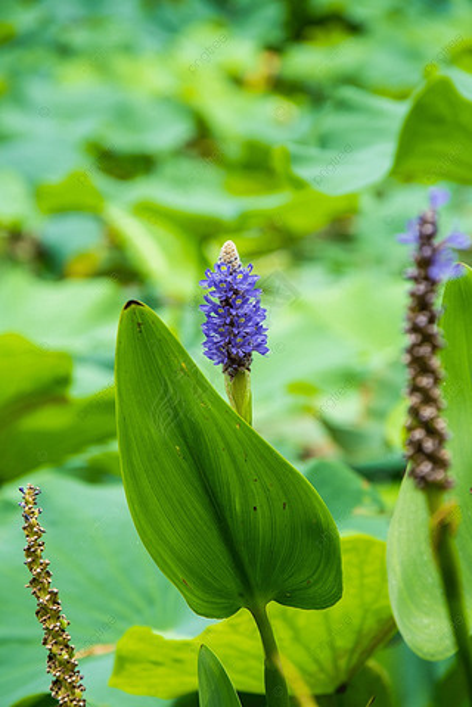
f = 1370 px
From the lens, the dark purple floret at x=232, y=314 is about 72 centimetres away.
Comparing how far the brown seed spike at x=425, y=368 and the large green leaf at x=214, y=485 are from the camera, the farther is the large green leaf.
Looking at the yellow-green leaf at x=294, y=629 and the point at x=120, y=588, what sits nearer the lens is the yellow-green leaf at x=294, y=629.
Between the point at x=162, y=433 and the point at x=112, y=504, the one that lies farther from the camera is the point at x=112, y=504.
